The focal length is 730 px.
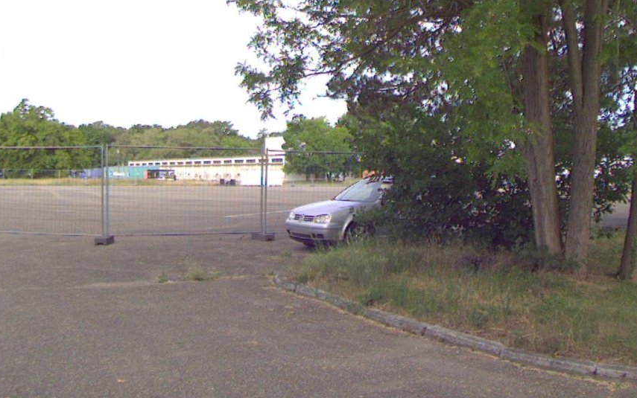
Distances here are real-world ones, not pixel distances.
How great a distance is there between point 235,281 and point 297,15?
3.62 meters

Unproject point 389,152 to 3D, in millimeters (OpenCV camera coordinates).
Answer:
(1067, -691, 11221)

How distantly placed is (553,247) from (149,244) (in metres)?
7.40

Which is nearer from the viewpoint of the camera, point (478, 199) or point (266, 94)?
point (478, 199)

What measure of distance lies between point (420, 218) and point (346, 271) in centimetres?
284

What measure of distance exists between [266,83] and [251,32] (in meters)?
1.02

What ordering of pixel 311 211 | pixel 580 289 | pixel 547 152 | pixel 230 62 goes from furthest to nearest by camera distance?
pixel 311 211, pixel 230 62, pixel 547 152, pixel 580 289

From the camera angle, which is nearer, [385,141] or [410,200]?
[385,141]

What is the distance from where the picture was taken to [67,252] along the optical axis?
12.3m

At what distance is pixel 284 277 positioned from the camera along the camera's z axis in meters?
9.88

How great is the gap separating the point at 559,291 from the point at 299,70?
568 cm

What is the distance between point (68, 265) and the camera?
11.0 m

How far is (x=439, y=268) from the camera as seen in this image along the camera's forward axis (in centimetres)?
954

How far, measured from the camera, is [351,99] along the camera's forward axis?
17803 mm

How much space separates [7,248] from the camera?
1276 cm

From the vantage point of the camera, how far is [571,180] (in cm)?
940

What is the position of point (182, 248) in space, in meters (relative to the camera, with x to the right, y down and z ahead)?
(-2.44, 0.86, 13.11)

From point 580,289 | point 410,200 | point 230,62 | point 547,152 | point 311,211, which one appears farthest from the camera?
point 311,211

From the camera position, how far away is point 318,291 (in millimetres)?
9053

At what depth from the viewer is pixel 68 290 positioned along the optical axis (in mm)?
8845

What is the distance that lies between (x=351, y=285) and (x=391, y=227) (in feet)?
12.1

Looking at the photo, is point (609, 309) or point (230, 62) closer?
point (609, 309)

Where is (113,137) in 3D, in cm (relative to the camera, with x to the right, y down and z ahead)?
(-427, -124, 1504)
